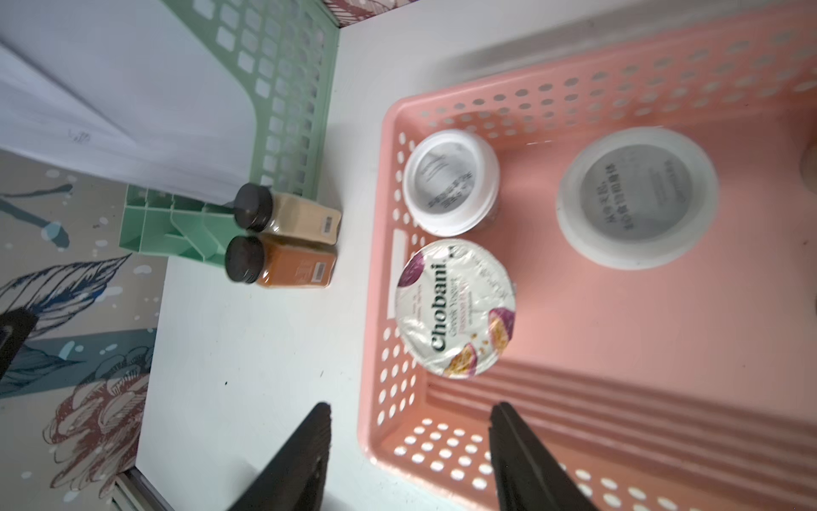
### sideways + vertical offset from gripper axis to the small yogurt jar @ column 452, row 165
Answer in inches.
You'd move 1 in to the right and 2 in up.

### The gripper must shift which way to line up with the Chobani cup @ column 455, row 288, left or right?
The answer is right.

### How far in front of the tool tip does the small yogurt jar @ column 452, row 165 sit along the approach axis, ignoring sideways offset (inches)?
Close to 6 in.

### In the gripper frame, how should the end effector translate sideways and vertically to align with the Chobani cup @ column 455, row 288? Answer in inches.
To center the Chobani cup @ column 455, row 288 on the tool axis, the gripper moves 1 in to the right and 1 in down.

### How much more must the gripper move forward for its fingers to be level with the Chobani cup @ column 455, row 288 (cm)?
About 12 cm along the axis.

